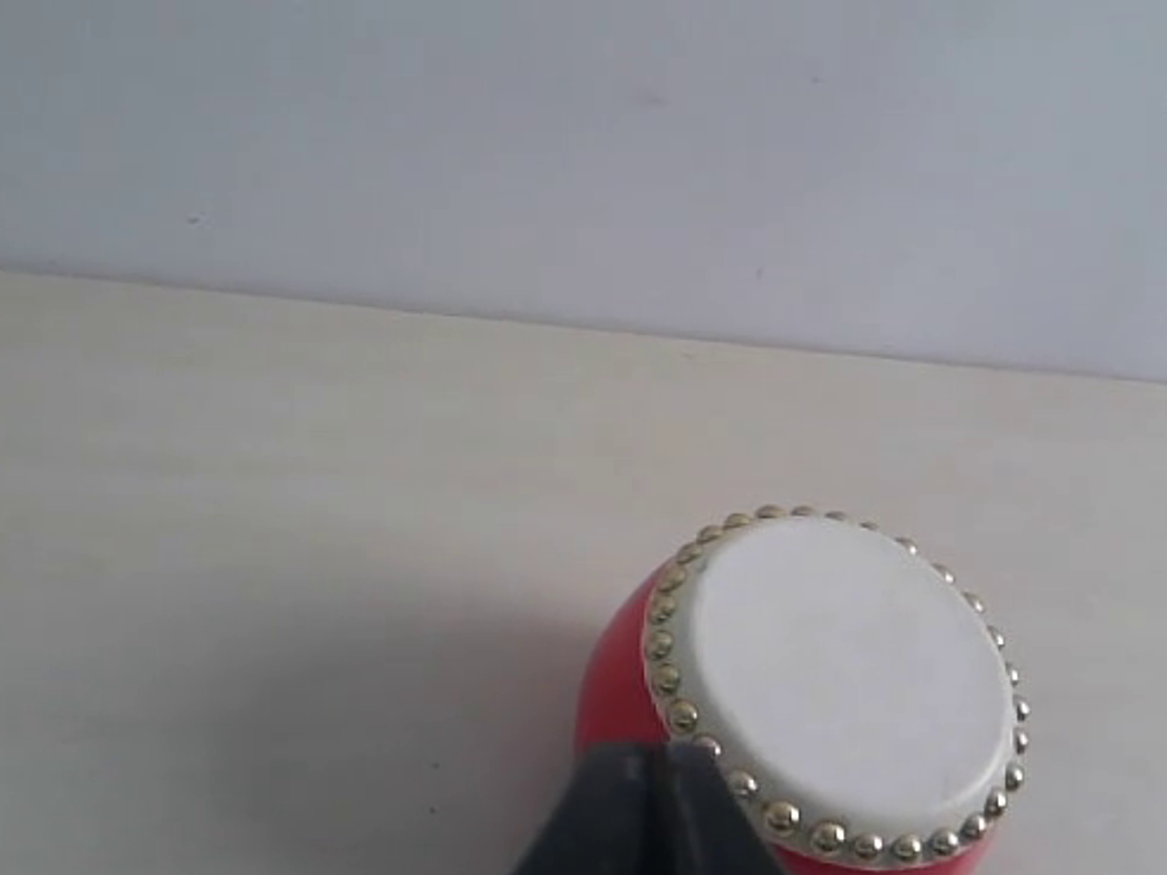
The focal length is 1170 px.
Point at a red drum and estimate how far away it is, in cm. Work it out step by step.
Location: (797, 643)
Opposite edges: (651, 577), (997, 825)
Size in pixels = √((997 - 651)² + (825 - 577)²) = 426 px
True size ≈ 12.6 cm
Distance = focal length · true size / size in pixels = 1170 · 12.6 / 426 = 34.6 cm
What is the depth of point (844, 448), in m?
0.583
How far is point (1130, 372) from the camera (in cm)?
68.4
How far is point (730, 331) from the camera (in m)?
0.606
